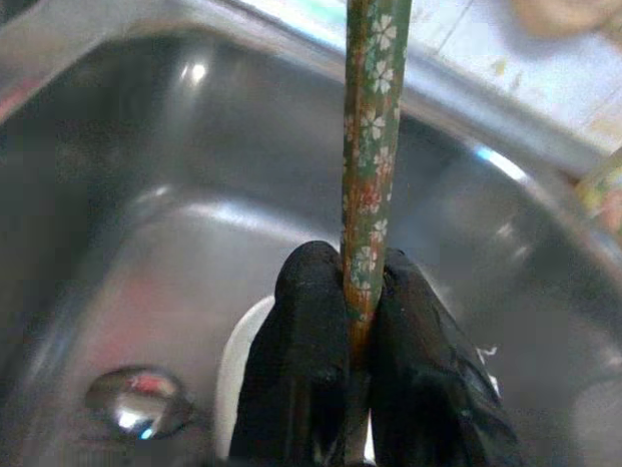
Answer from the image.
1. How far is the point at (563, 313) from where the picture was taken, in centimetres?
30.4cm
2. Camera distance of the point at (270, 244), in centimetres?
35.3cm
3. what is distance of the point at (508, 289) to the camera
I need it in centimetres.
34.6cm
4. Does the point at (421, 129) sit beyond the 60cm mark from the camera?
no
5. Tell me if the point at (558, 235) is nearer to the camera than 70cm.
yes
